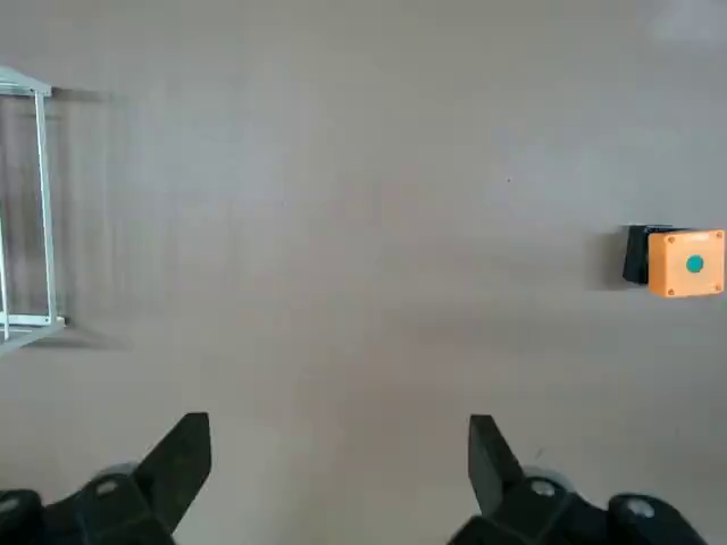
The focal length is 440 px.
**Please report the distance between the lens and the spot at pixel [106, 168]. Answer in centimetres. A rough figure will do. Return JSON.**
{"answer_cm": 57}

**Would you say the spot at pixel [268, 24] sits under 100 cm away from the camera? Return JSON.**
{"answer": true}

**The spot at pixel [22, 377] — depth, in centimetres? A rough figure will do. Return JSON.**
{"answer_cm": 61}

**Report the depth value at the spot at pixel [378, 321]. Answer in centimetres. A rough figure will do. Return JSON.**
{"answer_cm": 61}

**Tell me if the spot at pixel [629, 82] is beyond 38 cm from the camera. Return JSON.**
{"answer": true}

